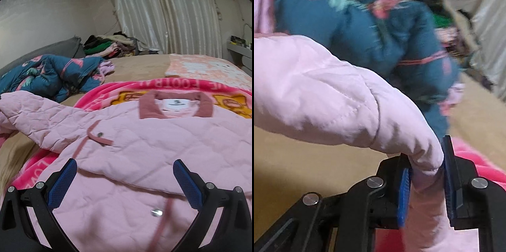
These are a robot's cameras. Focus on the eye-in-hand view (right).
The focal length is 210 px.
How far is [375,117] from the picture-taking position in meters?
0.08

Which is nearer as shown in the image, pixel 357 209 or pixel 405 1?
pixel 357 209

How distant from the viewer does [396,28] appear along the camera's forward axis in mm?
525

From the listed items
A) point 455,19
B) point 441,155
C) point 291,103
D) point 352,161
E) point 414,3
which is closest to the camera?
point 291,103

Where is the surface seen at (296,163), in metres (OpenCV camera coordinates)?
(-0.163, 0.076, 0.380)

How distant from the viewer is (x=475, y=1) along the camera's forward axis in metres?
2.08

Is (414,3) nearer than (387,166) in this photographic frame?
No

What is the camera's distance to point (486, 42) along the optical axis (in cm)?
220.6

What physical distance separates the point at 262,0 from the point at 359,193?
52.2 centimetres

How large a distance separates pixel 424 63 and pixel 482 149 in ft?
1.31

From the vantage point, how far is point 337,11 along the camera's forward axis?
0.44 meters

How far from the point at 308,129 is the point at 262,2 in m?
0.50

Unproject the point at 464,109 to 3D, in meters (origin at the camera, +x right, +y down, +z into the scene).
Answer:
(0.403, -0.073, 0.944)

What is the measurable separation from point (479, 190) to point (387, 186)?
0.04 metres

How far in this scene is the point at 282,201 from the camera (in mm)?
308

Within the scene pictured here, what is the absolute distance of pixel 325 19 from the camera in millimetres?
421

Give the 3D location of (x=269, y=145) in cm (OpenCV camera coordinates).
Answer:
(-22.2, 4.7, 37.5)

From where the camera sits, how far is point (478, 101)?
3.713ft

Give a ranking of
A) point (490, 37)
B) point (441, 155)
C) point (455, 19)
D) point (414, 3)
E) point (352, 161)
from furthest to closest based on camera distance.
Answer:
1. point (490, 37)
2. point (455, 19)
3. point (414, 3)
4. point (352, 161)
5. point (441, 155)

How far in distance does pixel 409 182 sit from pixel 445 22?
199.8cm

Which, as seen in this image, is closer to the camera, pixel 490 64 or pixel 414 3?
pixel 414 3

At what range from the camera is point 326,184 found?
1.238 ft

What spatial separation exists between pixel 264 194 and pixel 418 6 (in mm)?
578
